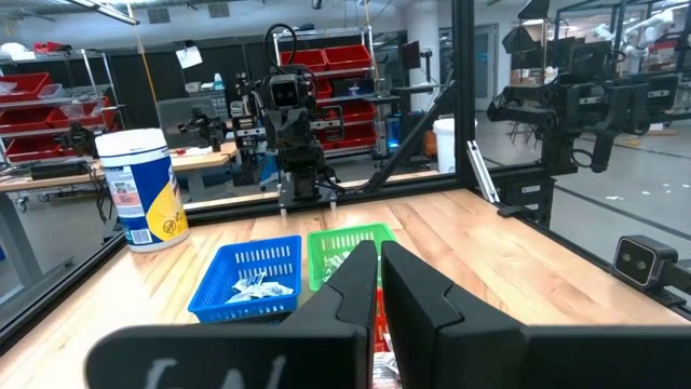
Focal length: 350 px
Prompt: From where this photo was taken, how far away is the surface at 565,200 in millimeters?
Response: 2694 mm

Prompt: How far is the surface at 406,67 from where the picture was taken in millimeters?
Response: 3510 mm

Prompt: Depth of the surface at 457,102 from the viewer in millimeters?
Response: 735 mm

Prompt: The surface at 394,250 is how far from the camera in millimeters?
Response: 98 mm

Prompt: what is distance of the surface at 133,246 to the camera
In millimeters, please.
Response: 599 mm

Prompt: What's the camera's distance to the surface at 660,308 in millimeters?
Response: 353 mm

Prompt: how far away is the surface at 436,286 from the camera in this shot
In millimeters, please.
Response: 74 mm

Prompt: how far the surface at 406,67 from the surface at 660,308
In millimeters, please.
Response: 3474 mm

